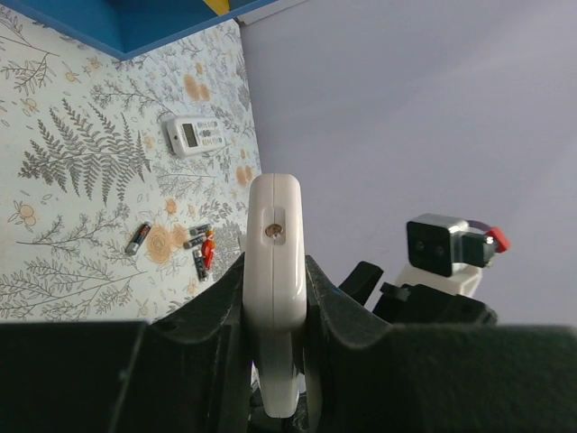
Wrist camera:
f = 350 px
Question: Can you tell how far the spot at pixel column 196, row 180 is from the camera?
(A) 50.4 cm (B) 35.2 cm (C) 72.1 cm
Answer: (A) 50.4 cm

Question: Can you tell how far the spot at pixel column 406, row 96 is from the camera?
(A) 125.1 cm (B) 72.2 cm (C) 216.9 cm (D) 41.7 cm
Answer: (B) 72.2 cm

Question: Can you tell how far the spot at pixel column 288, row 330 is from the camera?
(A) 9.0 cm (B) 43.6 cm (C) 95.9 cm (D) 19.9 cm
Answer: (A) 9.0 cm

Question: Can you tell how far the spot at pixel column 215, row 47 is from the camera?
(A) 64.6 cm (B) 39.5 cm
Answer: (A) 64.6 cm

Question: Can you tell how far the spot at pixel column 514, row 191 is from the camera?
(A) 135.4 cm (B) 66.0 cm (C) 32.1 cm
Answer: (B) 66.0 cm

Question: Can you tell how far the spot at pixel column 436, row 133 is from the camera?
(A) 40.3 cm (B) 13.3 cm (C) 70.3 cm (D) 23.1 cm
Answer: (C) 70.3 cm

